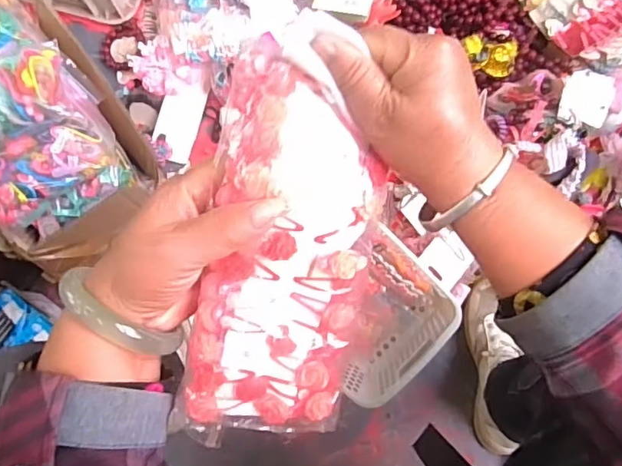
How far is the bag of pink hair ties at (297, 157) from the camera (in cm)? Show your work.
Opposite edges: (324, 12), (261, 430)
Actual size ≈ 23.2 cm
Apparent size = √((324 - 261)² + (430 - 12)²) = 423 px
Focal length ≈ 530 px
Distance = focal length · actual size / apparent size = 530 · 23.2 / 423 = 29.1 cm
